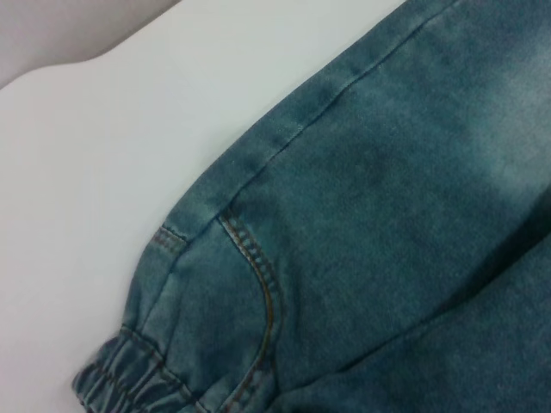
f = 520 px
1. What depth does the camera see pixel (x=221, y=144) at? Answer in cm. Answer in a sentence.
From the lens, pixel (x=221, y=144) is about 31.6cm away.
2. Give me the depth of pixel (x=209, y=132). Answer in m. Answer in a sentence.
In camera coordinates, pixel (x=209, y=132) has a depth of 0.319m.
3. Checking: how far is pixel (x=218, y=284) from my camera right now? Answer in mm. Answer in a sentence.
The distance between the lens and pixel (x=218, y=284) is 286mm.
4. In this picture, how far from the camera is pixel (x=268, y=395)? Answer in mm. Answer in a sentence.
Pixel (x=268, y=395) appears at a camera distance of 267mm.
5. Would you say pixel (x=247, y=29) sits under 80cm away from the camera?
Yes.
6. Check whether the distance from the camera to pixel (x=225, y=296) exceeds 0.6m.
No.
